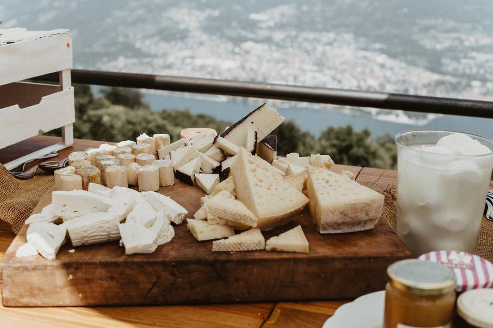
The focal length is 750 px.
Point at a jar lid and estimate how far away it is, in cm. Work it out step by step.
Location: (421, 277)
Opposite edges: (386, 272), (455, 282)
Apparent size = √((455 − 386)² + (282 − 272)²) = 70 px
Real size ≈ 7.1 cm
Depth = focal length × real size / apparent size = 750 × 7.1 / 70 = 76.1 cm
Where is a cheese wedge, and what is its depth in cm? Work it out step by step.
Location: (341, 203)
Opposite edges: (306, 185), (377, 220)
Apparent size = √((377 − 306)² + (220 − 185)²) = 79 px
Real size ≈ 11.1 cm
Depth = focal length × real size / apparent size = 750 × 11.1 / 79 = 105.4 cm
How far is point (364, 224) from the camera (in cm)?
107.2
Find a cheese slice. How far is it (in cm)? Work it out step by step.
Location: (265, 192)
Opposite edges: (235, 161), (290, 219)
Apparent size = √((290 − 235)² + (219 − 161)²) = 80 px
Real size ≈ 11.5 cm
Depth = focal length × real size / apparent size = 750 × 11.5 / 80 = 107.8 cm
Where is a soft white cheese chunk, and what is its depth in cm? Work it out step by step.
Location: (78, 203)
Opposite edges: (51, 204), (112, 202)
Apparent size = √((112 − 51)² + (204 − 202)²) = 61 px
Real size ≈ 8.6 cm
Depth = focal length × real size / apparent size = 750 × 8.6 / 61 = 105.7 cm
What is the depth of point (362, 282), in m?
1.011
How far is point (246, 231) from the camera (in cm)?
102.6
